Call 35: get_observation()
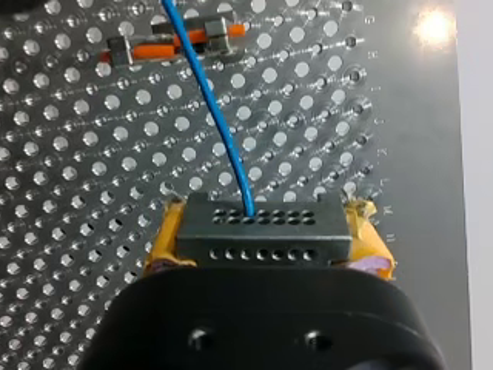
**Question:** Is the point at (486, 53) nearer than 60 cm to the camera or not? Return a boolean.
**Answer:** true

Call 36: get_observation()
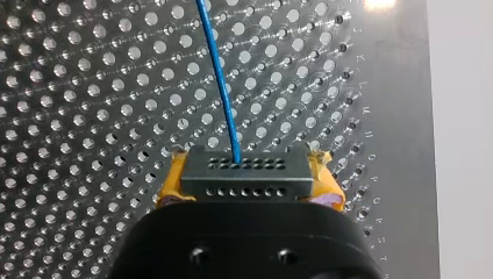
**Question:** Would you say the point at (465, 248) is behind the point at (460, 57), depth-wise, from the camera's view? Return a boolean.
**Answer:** true

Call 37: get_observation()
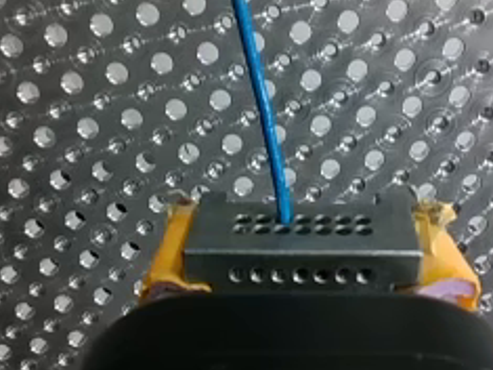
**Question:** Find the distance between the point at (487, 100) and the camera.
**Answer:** 28.8 cm

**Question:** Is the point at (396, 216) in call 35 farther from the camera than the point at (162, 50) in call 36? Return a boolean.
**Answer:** true

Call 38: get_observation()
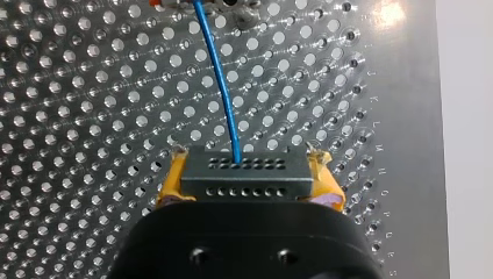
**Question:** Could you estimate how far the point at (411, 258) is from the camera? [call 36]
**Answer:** 35.5 cm

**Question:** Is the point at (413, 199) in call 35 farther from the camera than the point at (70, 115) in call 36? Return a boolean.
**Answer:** true

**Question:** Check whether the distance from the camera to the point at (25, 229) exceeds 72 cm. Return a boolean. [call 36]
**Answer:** false

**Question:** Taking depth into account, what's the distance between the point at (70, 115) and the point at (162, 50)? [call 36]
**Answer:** 9.2 cm

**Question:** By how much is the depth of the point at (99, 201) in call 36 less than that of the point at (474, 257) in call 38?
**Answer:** 4.7 cm

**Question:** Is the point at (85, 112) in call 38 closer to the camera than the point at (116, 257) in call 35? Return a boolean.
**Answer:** true

